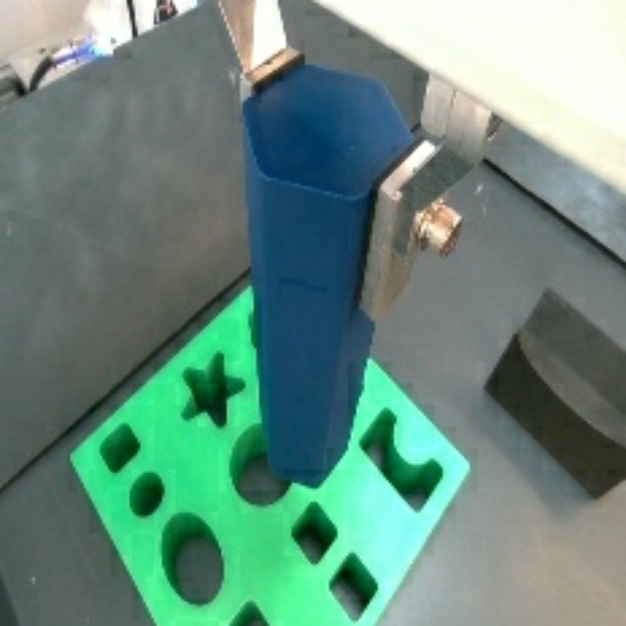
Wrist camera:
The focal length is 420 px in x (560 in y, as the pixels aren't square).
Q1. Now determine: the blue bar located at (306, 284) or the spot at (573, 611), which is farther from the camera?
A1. the spot at (573, 611)

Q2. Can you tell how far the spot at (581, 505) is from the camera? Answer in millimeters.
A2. about 392 millimeters

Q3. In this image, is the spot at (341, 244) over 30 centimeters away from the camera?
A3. no

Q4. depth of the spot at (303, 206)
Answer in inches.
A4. about 4.8 inches

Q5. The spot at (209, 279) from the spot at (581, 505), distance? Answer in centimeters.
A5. about 40.2 centimeters

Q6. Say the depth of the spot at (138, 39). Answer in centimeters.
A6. about 40.1 centimeters

